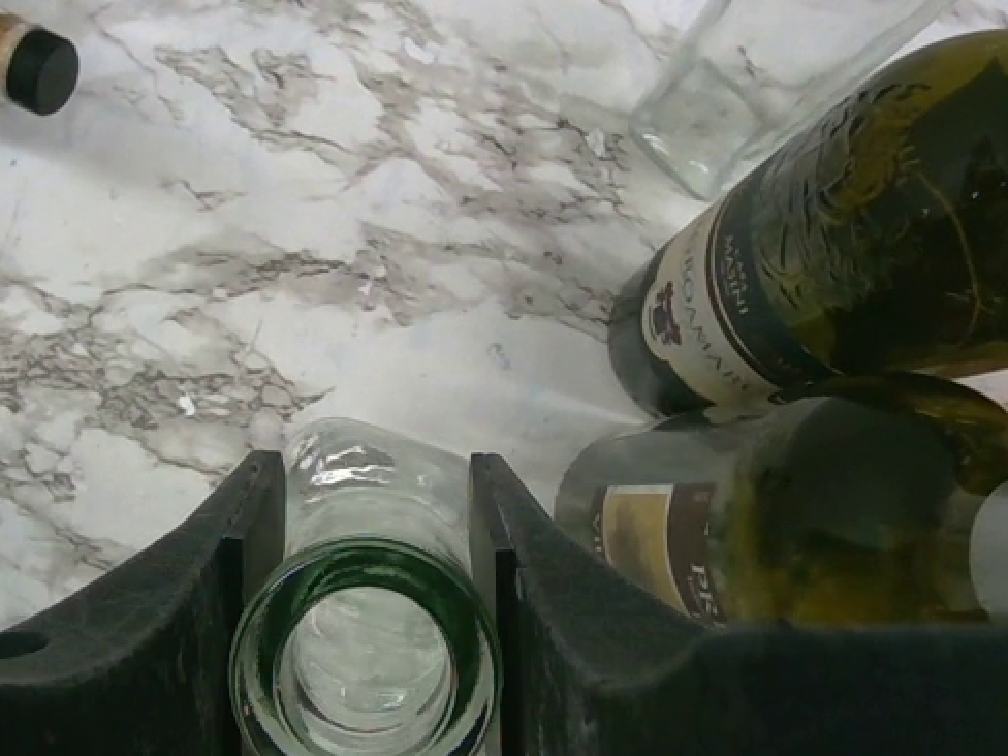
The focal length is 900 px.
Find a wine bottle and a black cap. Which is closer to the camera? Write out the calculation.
Wine bottle: at (942, 238), depth ≈ 17.9 cm
Black cap: at (42, 58), depth ≈ 30.2 cm
Compare the depths: 17.9 < 30.2
Closer to the camera: wine bottle
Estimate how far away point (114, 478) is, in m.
0.355
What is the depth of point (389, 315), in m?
0.372
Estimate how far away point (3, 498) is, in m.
0.351
